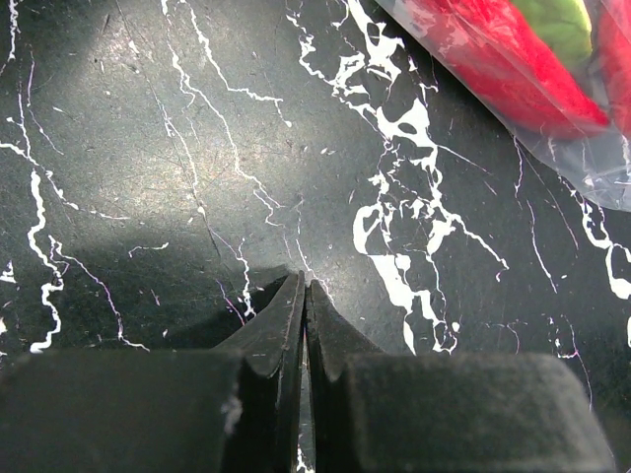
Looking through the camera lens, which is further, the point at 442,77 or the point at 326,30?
the point at 442,77

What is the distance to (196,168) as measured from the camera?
137 millimetres

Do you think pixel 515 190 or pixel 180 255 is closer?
pixel 180 255

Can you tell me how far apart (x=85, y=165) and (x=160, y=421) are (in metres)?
0.118

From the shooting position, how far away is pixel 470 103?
0.185m

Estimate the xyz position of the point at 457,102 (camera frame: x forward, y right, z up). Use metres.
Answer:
(0.182, 0.071, 0.065)

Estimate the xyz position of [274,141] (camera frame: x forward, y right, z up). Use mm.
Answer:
(148, -13, 37)

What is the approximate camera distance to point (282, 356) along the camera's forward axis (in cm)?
7.6

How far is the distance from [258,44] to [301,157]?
0.045 metres

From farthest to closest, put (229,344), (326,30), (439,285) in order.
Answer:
(439,285)
(326,30)
(229,344)

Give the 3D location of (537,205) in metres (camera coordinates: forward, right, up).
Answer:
(0.202, 0.121, 0.018)

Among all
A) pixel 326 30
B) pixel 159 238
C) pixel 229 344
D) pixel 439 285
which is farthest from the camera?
pixel 439 285

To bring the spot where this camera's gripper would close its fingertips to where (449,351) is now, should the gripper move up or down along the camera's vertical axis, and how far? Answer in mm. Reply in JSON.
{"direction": "down", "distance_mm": 33}

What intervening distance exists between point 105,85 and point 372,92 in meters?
0.102

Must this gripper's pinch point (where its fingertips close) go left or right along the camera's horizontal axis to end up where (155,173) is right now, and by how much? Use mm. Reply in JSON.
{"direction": "left", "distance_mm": 51}

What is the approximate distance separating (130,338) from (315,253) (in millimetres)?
73

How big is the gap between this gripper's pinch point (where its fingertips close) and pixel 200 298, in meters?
0.038

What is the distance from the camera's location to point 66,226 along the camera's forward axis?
12.2 cm

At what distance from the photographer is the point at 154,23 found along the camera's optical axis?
0.132 meters

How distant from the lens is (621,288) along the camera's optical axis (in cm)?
22.9

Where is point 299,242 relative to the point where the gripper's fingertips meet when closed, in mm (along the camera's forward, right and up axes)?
(2, -2, 17)

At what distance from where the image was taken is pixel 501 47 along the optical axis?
0.508 feet

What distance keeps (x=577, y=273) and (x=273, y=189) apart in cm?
18.1

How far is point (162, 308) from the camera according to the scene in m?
0.133

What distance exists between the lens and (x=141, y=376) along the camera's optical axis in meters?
0.032

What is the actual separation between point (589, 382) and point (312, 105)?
21.8cm

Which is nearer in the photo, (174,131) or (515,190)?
(174,131)
